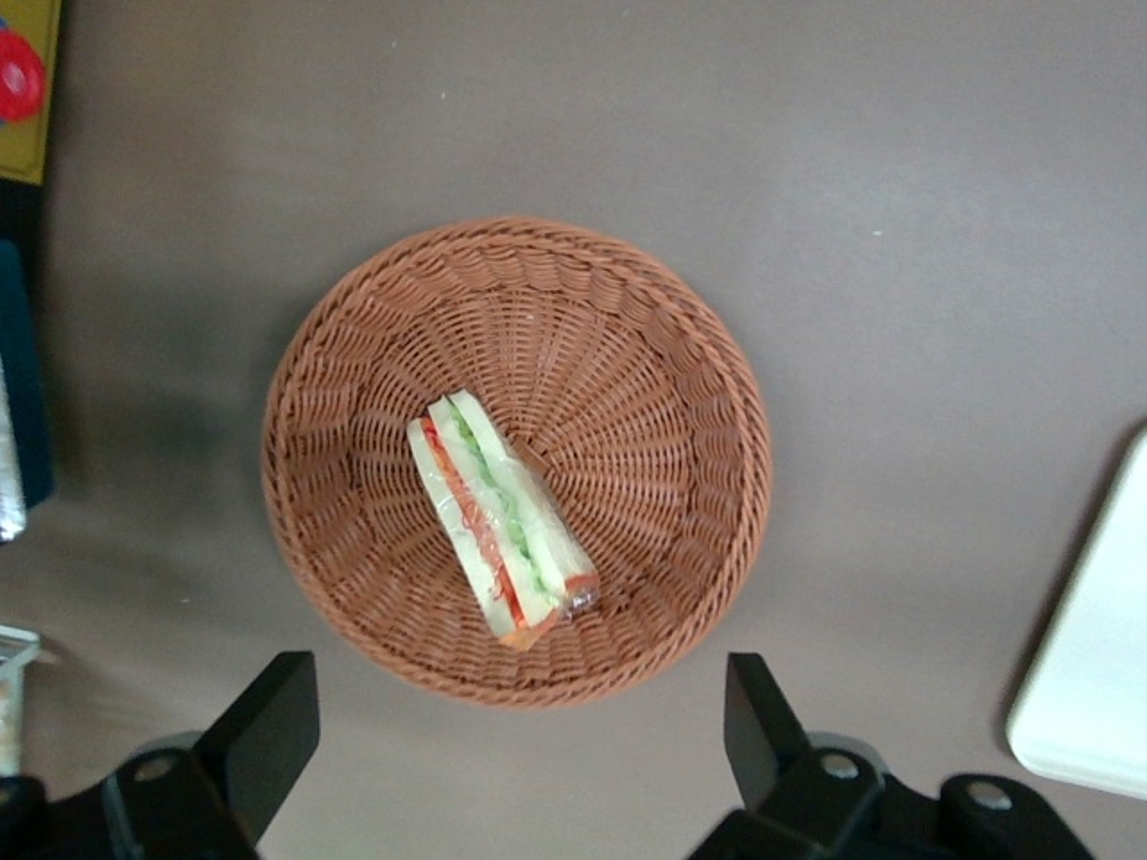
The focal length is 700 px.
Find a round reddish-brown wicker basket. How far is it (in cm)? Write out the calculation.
Pixel: (359, 359)
Endpoints: (262, 463), (771, 463)
Apparent size = 771 − 262 = 509 px
Real size ≈ 29.2 cm
Depth = focal length × real size ÷ apparent size = 700 × 29.2 ÷ 509 = 40.2 cm
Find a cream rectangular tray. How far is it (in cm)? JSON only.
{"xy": [1094, 681], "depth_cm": 47.4}
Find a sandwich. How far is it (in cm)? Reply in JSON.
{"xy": [502, 522], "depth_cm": 36.6}
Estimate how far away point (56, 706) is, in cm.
50.7
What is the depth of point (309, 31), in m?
0.394
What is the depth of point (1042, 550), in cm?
45.7
